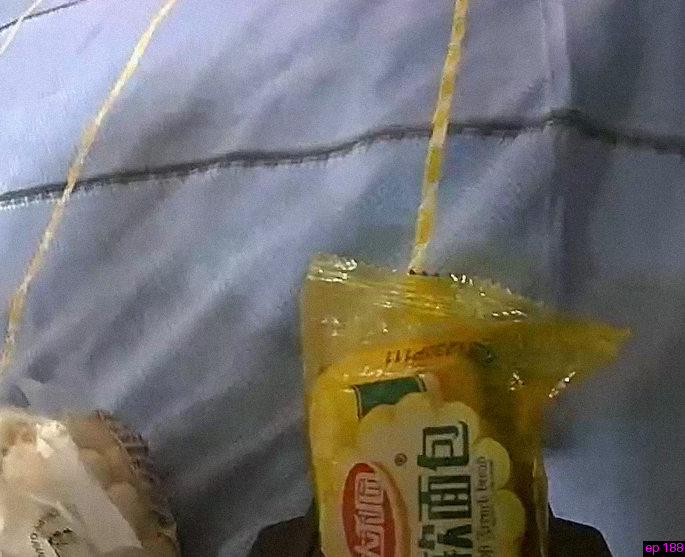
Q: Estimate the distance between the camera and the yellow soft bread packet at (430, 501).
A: About 8.0 cm from the camera.
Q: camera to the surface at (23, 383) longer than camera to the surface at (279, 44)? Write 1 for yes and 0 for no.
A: 0
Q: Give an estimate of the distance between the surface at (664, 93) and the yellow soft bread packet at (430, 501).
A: I get 18.6 cm.
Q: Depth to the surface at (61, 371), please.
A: 18.5 cm, roughly.
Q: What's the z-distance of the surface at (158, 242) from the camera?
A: Approximately 19.6 cm.
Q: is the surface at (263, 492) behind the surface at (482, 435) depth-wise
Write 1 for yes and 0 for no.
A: 1
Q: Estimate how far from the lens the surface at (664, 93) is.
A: 17.7 cm from the camera.
